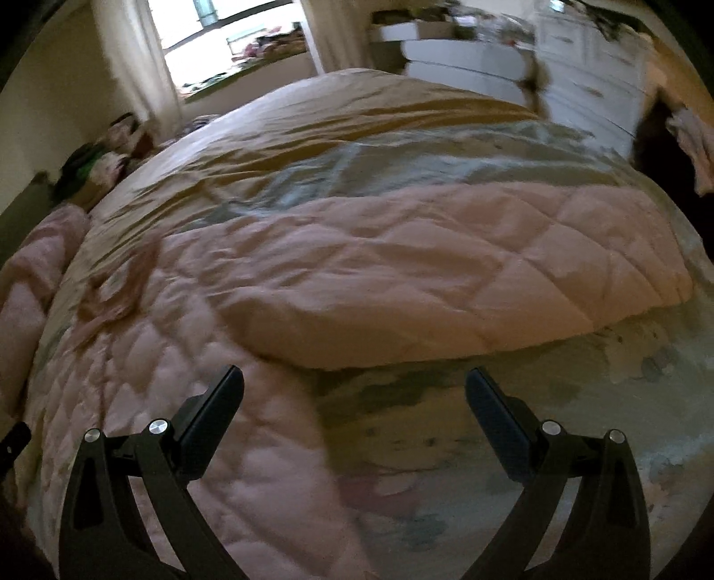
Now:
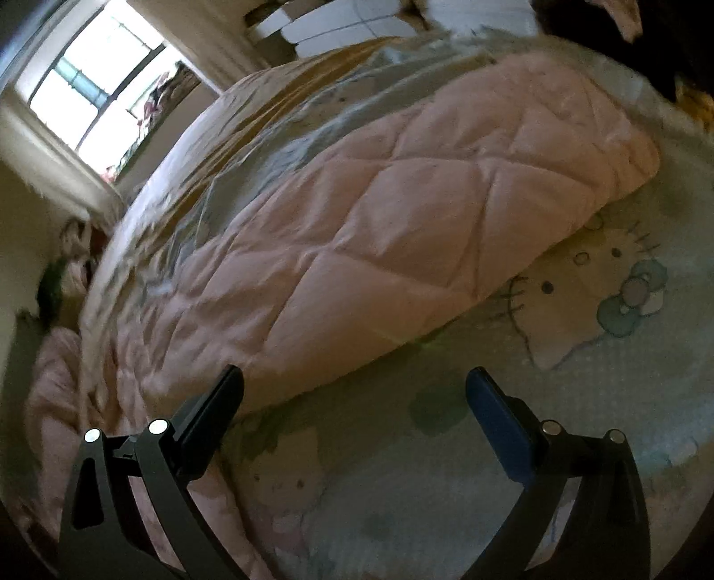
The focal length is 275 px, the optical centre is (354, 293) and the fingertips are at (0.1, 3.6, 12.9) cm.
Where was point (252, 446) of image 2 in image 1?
[377, 398]
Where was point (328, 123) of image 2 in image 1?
[485, 159]
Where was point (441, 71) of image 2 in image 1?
[578, 170]
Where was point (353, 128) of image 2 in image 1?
[519, 179]
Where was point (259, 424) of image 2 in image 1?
[400, 376]
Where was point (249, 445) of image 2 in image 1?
[372, 397]
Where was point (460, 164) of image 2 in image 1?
[600, 247]
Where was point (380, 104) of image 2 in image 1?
[539, 171]
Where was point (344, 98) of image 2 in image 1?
[499, 147]
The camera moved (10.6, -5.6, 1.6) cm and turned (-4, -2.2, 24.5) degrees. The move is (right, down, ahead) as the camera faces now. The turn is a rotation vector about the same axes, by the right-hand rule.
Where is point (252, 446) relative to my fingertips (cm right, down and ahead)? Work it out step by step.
Match in image 1: (377, 398)
Lens distortion: too large to triangulate
Depth by eye: about 14.1 cm
Right of the camera: about -6.3 cm
Down from the camera: about 9.4 cm
Offset = (right, down, depth) - fingertips = (-6.3, 9.4, 14.1) - (0.1, 3.6, 12.9) = (-6.4, 5.8, 1.2) cm
Would closing now pinch that exact spot? no
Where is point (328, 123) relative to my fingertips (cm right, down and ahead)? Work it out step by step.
Match in image 1: (485, 159)
Lens distortion: too large to triangulate
Depth by eye: about 23.3 cm
Right of the camera: about -2.6 cm
Down from the camera: about -16.9 cm
Offset = (right, down, depth) - fingertips = (-2.6, -16.9, 23.3) - (0.1, 3.6, 12.9) = (-2.7, -20.5, 10.4) cm
Would closing now pinch that exact spot? no
